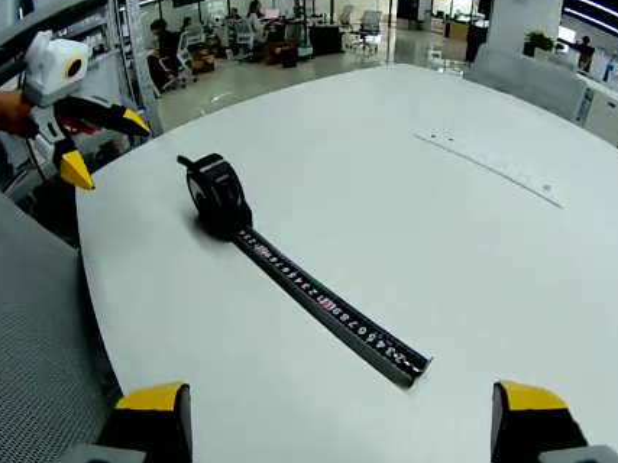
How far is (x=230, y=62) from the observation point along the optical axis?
4.674 m

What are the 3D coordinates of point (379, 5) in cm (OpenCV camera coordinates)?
(120.9, -441.4, 461.9)

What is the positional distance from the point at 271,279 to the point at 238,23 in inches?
218.78

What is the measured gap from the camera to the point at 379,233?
34.5cm

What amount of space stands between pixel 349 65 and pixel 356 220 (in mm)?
4234

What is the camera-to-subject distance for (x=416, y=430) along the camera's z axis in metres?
0.185

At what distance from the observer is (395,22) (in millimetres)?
4860

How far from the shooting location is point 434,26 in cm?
468.6

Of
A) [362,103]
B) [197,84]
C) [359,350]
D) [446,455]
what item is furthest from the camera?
[197,84]

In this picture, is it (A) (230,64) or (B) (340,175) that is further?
(A) (230,64)

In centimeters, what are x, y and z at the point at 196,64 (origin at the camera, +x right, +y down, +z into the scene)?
(-186.6, -265.3, 413.7)

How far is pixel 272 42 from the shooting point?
162.48 inches

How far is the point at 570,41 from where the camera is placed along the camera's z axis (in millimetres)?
2997

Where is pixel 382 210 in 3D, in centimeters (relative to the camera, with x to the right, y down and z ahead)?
(9.2, -2.7, 37.5)

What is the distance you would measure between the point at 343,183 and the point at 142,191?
333mm

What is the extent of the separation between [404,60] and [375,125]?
4245mm

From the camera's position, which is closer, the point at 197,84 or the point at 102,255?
the point at 102,255

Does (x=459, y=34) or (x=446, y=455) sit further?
(x=459, y=34)

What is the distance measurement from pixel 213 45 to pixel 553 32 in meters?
5.973

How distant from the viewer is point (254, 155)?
0.506 meters

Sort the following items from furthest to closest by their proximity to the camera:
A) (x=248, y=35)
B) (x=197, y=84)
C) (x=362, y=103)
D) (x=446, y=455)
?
(x=248, y=35) > (x=197, y=84) > (x=362, y=103) > (x=446, y=455)

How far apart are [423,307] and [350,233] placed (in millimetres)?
121

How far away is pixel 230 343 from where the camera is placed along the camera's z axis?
0.256m
